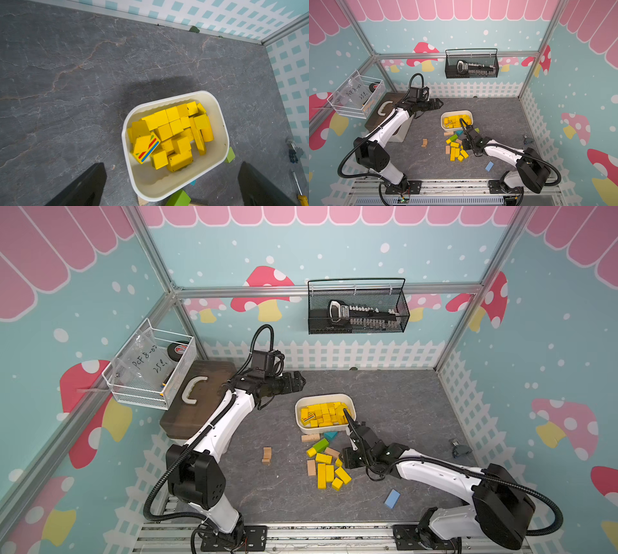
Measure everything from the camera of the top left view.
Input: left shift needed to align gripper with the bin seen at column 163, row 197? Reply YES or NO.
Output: YES.
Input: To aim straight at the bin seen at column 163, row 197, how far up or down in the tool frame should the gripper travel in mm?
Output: 176 down
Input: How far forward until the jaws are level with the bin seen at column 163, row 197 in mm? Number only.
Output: 80
